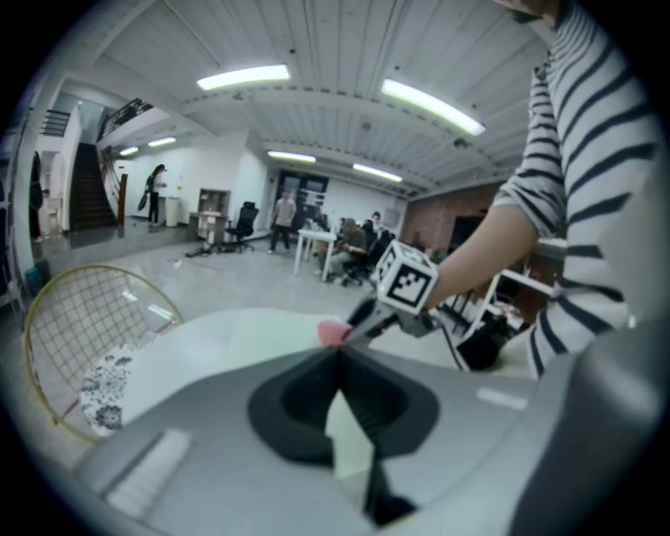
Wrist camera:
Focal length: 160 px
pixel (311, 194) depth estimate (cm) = 471
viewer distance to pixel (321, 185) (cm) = 464
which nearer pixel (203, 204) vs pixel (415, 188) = pixel (203, 204)
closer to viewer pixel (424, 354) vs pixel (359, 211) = pixel (424, 354)
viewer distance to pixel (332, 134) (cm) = 263
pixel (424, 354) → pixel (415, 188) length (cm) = 434
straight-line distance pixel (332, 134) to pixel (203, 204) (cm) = 333
